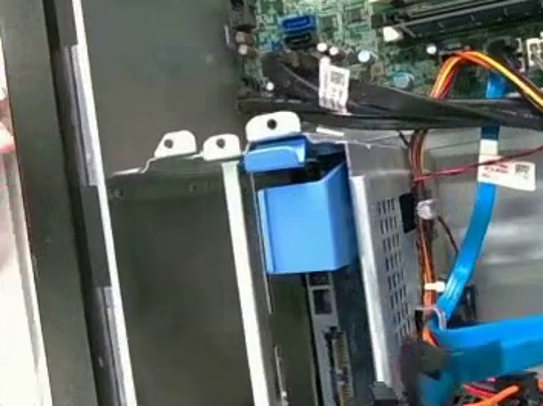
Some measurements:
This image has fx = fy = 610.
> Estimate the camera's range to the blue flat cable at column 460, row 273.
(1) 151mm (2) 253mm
2
